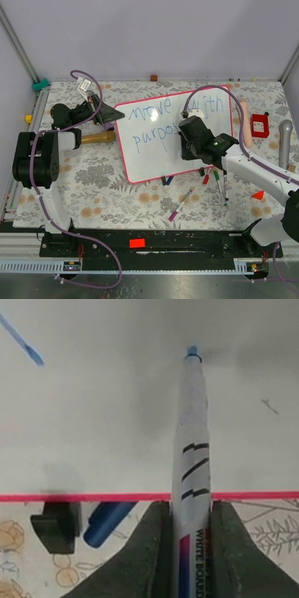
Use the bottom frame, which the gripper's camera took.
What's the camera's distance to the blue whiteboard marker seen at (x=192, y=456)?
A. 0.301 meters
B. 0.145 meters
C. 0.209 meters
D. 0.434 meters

B

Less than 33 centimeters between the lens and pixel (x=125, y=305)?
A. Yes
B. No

A

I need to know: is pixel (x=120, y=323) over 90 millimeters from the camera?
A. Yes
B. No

A

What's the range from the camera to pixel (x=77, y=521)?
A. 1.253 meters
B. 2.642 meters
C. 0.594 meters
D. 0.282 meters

D

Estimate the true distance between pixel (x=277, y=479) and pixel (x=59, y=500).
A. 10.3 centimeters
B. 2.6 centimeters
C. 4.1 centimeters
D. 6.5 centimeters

A

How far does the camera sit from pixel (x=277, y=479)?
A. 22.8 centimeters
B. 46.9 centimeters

A

